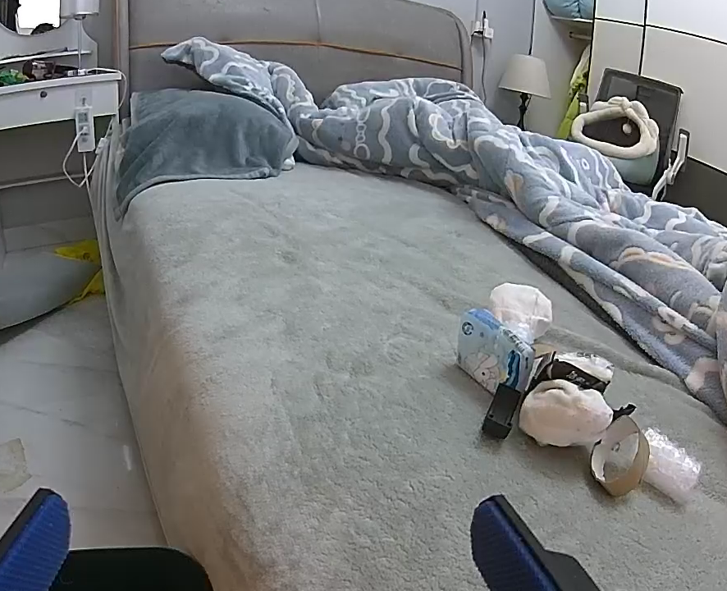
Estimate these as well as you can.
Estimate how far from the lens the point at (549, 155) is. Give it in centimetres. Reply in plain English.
The distance between the lens and the point at (549, 155) is 108.8 centimetres.
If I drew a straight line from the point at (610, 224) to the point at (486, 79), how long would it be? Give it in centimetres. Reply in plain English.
The real-world distance between the point at (610, 224) and the point at (486, 79) is approximately 205.6 centimetres.
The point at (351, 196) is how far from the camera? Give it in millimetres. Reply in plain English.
From the viewpoint of this photo, the point at (351, 196) is 966 millimetres away.
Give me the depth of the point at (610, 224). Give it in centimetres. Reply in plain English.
From the lens, the point at (610, 224) is about 68.4 centimetres away.
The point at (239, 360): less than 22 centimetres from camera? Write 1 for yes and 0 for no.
0
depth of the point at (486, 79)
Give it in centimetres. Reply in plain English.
The point at (486, 79) sits 244.1 centimetres from the camera.
